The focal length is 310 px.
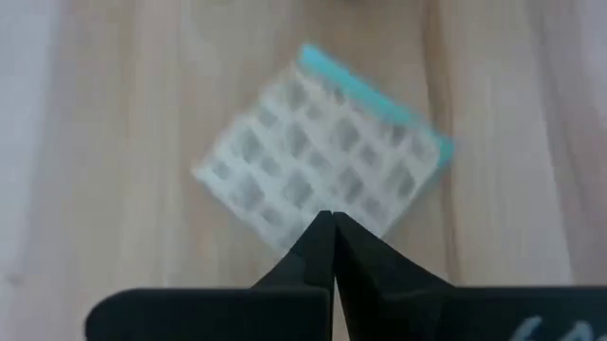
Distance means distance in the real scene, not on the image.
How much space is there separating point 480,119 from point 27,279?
21.3 centimetres

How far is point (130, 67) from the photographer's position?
15.3 cm

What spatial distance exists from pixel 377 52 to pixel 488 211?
8.5 cm

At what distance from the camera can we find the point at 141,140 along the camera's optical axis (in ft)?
0.474

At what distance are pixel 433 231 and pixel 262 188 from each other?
0.238 feet

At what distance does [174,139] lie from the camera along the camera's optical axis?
0.143m

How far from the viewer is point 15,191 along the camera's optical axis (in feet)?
0.476

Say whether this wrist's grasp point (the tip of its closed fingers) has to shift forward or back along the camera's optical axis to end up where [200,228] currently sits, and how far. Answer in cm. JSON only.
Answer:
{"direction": "forward", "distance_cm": 2.5}

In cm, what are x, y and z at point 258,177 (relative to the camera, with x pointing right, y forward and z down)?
(-2.0, 12.7, 0.2)

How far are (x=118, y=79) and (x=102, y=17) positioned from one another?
38 mm

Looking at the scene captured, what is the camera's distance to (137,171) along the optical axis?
14.2 centimetres

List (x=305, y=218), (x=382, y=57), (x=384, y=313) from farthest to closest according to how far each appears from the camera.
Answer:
(x=382, y=57) → (x=305, y=218) → (x=384, y=313)

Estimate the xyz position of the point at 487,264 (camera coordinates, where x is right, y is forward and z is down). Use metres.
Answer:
(0.072, 0.122, 0.036)

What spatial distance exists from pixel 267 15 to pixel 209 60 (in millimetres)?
37

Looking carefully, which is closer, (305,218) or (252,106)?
(305,218)

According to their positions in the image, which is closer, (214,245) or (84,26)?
(214,245)

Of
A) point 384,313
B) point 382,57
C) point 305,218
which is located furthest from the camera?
point 382,57

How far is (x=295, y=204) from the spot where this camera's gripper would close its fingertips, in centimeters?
2.0

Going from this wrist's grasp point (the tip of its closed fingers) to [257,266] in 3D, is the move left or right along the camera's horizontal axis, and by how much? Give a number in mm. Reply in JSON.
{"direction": "left", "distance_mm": 31}

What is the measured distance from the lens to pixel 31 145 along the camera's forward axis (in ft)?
0.489

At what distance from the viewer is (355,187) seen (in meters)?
0.118

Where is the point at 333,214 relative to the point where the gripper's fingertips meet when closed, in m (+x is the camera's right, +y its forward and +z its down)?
(-0.001, -0.005, -0.005)

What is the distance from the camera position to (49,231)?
0.140 meters

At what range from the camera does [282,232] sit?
122 millimetres

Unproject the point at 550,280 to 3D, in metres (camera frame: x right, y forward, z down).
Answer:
(0.095, 0.118, 0.042)

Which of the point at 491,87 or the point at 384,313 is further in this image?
the point at 491,87

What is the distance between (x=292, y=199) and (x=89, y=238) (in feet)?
0.315
